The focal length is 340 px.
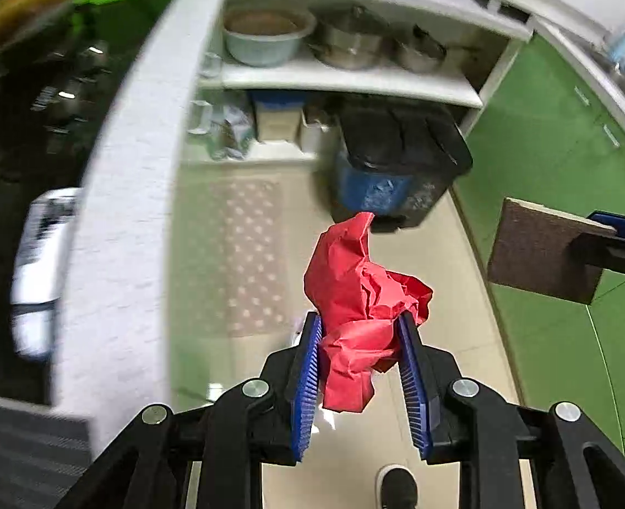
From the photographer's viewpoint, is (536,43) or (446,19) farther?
(446,19)

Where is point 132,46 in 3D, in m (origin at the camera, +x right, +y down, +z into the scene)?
(-0.277, -0.296, 0.378)

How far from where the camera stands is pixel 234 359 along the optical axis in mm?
949

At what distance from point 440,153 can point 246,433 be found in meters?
1.006

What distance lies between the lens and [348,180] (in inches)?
39.59

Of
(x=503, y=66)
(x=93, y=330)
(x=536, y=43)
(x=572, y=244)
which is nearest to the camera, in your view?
(x=572, y=244)

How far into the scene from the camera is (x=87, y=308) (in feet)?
0.710

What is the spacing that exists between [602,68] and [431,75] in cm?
62.4

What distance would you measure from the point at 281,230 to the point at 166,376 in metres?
0.981

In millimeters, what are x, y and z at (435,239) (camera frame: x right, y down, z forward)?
(471, -58, 1239)

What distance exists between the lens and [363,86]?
0.966 metres

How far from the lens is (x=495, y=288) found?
3.659ft

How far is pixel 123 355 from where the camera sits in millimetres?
207

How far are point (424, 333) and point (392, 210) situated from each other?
0.427 m

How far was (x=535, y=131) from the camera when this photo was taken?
0.814 metres

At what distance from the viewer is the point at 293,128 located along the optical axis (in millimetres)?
1179

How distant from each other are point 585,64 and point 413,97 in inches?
24.26

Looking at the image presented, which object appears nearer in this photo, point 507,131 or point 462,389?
point 462,389

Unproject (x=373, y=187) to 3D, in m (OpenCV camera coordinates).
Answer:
(0.180, -0.199, 0.988)

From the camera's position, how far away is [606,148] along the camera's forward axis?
22.08 inches

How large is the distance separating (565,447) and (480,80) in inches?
56.32

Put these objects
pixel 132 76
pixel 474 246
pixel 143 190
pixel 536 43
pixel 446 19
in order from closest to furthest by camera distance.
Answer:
pixel 143 190, pixel 132 76, pixel 536 43, pixel 446 19, pixel 474 246

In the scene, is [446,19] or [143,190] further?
[446,19]
